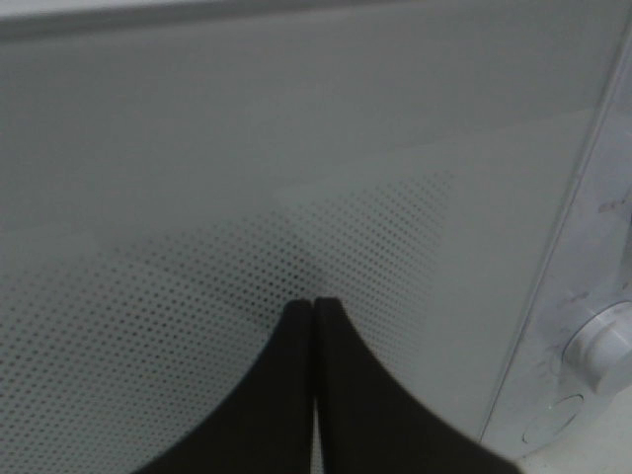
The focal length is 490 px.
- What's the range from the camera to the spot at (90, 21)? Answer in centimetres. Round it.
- 8cm
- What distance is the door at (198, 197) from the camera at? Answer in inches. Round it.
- 4in
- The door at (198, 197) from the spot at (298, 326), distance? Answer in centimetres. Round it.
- 3cm
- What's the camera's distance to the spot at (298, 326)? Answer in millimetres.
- 101mm
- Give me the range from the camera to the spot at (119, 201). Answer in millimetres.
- 95mm
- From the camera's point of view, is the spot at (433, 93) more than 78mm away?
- yes
